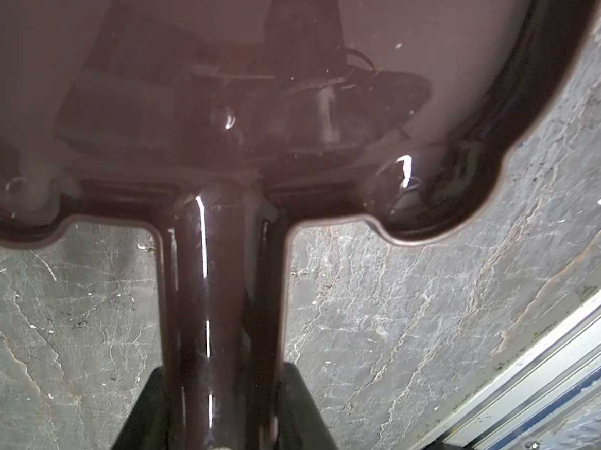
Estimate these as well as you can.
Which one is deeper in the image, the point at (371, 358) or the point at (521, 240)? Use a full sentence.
For the point at (521, 240) versus the point at (371, 358), the deeper object is the point at (371, 358).
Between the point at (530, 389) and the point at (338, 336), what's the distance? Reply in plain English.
Straight-line distance, the point at (530, 389) to the point at (338, 336): 16 cm.
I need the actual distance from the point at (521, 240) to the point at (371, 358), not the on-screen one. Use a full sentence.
Taking depth into account, the point at (521, 240) and the point at (371, 358) are 10 cm apart.
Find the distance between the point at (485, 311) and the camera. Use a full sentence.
The distance between the lens and the point at (485, 311) is 23 cm.
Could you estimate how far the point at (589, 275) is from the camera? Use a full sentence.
The distance between the camera and the point at (589, 275) comes out to 23 cm.
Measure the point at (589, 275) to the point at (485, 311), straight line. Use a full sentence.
From the point at (589, 275) to the point at (485, 311) it is 5 cm.
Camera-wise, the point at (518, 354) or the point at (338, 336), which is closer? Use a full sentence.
The nearer to the camera, of the point at (518, 354) and the point at (338, 336), is the point at (338, 336).
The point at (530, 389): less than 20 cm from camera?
no
